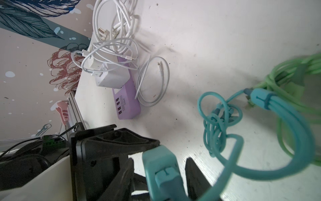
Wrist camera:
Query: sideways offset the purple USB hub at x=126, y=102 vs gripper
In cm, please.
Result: The lateral move that lines the hand up with the purple USB hub at x=126, y=102 is 7.1 cm left.
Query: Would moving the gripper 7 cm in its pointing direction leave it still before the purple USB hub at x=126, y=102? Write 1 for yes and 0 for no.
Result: 1
